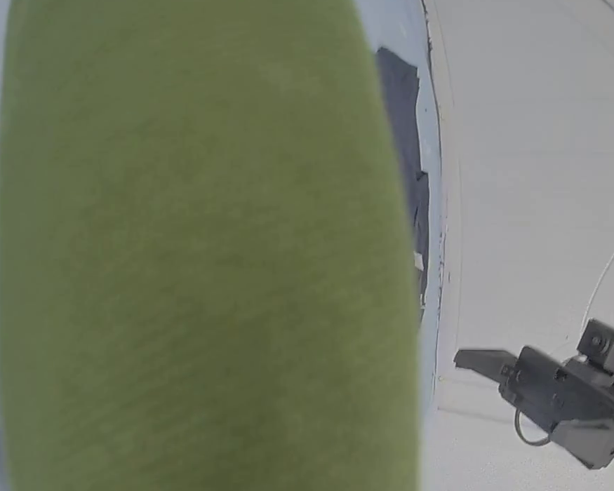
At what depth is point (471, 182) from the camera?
918 millimetres

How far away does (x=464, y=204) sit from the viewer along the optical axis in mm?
920

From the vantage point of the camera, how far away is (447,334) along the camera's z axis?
35.03 inches

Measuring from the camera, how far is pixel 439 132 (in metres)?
0.929

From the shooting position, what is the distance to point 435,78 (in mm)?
983

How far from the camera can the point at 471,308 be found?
0.877 meters

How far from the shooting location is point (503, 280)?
850mm

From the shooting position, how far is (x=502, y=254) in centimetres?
86.0

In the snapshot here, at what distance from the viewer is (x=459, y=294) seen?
2.941 ft
